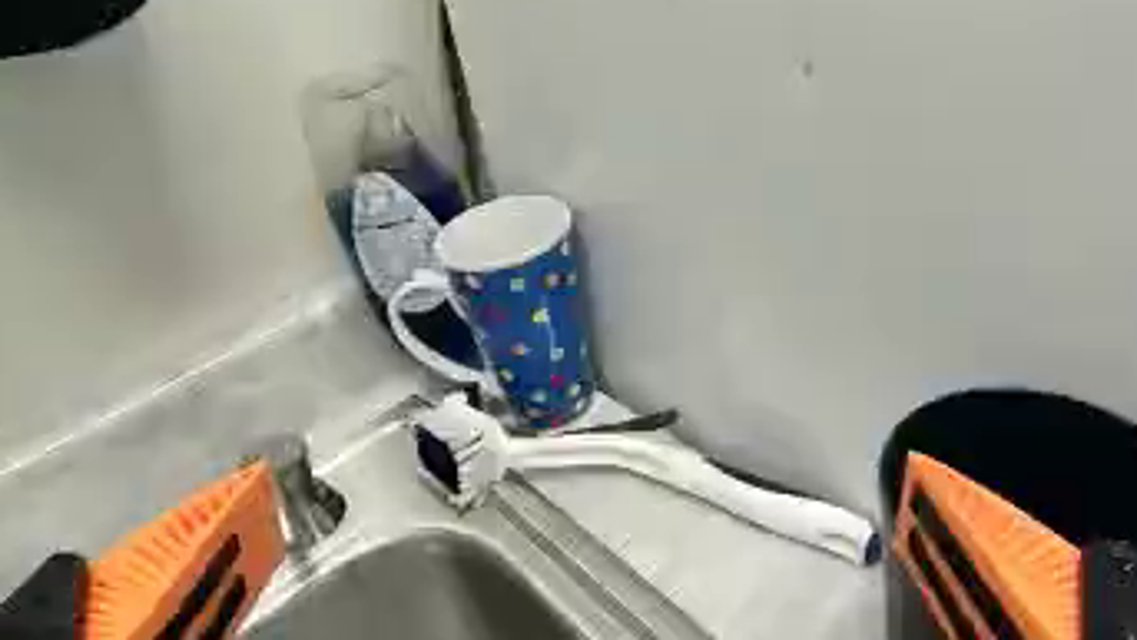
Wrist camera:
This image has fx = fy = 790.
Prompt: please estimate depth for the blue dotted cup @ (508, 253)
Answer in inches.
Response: 18.9 in.

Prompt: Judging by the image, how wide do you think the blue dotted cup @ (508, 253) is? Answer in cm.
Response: 13.2 cm.

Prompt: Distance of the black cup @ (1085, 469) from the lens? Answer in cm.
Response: 26.7 cm.

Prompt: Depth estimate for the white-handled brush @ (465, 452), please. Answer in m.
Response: 0.482 m.

